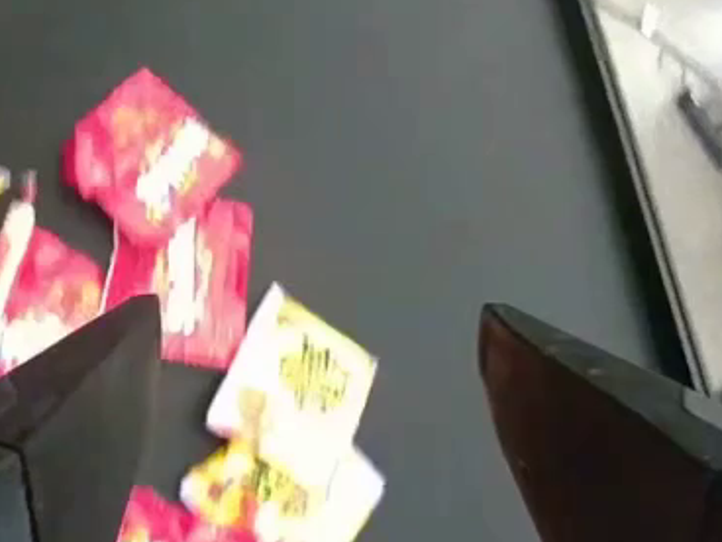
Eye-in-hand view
Question: Based on this wrist cam shot, is the red packet located at 191,270 left of where the TCP is now?
Answer: yes

Question: So how far away from us is the red packet located at 191,270 in this picture? A rough figure will do.
Answer: about 31 cm

